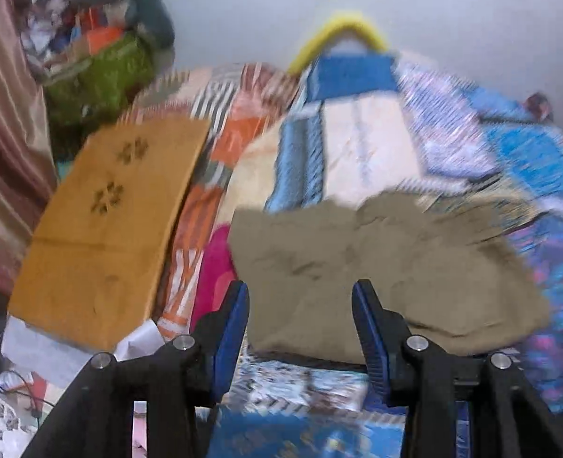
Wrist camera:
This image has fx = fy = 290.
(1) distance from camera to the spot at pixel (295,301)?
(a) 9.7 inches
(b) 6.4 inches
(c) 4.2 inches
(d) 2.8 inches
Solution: a
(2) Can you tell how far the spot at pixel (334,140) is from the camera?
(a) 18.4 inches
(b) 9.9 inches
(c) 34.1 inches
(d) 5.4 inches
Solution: a
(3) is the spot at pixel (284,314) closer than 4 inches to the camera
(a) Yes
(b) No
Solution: b
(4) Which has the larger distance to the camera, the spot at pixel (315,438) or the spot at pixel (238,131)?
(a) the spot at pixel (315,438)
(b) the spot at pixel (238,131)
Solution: b
